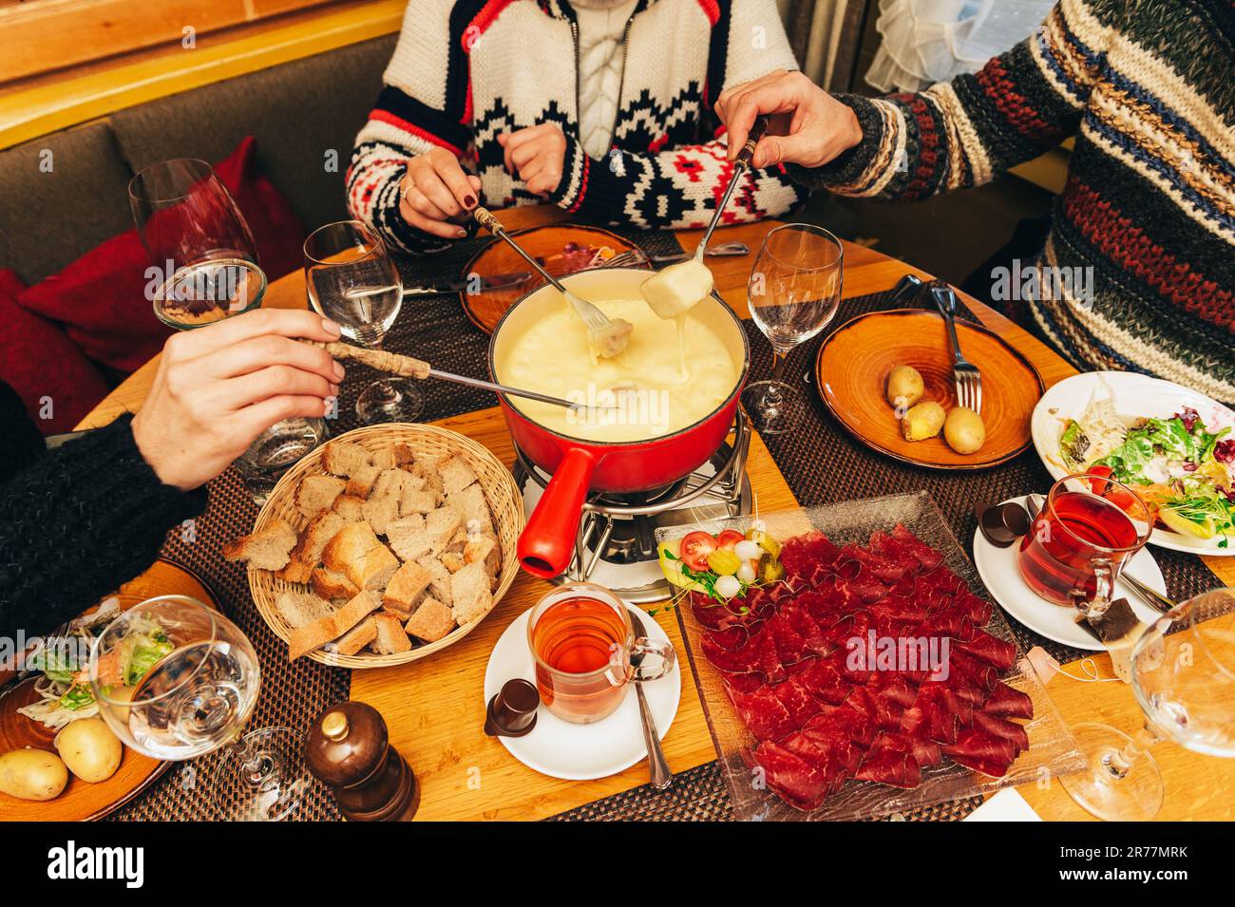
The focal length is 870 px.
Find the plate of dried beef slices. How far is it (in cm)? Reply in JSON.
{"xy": [877, 700], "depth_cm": 61.3}
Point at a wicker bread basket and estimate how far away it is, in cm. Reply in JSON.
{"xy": [419, 444], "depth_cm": 76.5}
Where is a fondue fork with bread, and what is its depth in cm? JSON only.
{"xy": [427, 370], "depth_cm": 61.3}
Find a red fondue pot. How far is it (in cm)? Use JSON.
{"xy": [605, 456], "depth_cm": 58.6}
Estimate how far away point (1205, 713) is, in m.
0.556
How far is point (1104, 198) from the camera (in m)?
0.903
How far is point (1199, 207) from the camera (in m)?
0.830
